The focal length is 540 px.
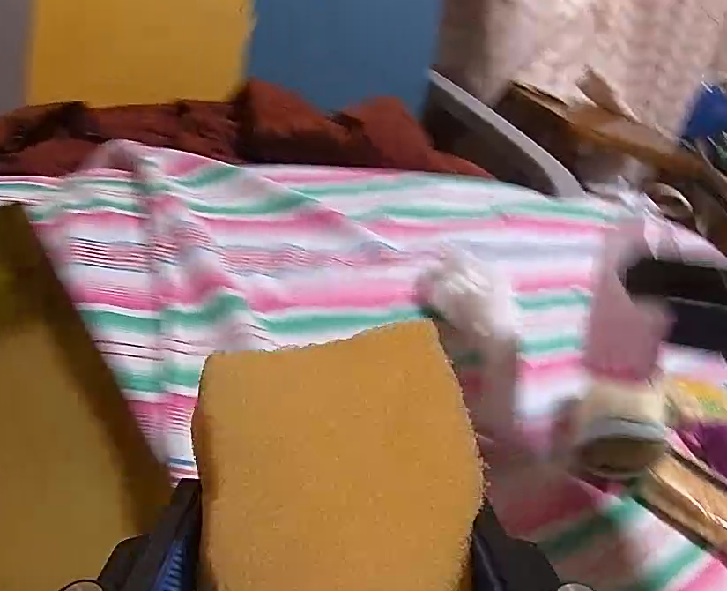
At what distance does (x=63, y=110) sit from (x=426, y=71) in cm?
70.0

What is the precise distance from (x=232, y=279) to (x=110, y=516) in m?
0.168

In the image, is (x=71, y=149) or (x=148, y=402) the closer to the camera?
(x=148, y=402)

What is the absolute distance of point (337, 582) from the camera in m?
0.082

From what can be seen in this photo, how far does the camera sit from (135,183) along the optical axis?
1.335 feet

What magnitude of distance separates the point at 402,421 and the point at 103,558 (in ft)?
0.490

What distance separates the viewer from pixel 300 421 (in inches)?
3.99

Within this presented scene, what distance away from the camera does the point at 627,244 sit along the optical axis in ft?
0.579

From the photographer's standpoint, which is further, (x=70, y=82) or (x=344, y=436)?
(x=70, y=82)

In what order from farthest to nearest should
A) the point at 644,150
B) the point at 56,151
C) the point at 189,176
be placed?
the point at 644,150 > the point at 56,151 > the point at 189,176

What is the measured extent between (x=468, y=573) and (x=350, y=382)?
45 mm

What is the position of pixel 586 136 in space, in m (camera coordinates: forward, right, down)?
(0.936, 0.423, -0.306)

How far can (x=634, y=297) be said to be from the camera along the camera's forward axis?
0.536 feet

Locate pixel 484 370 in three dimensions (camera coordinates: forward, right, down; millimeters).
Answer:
(320, 73, 44)

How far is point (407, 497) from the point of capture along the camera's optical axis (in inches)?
3.73

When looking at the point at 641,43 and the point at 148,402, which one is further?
the point at 641,43

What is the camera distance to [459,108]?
94.2 centimetres

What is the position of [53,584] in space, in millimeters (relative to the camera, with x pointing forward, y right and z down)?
(158, -117, 107)

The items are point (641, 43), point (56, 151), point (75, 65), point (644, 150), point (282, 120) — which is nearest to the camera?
point (56, 151)

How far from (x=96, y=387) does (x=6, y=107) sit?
79.0 cm

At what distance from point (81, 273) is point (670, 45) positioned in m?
1.626

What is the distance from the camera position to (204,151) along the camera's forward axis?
2.319 ft

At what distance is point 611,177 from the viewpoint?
1.087m
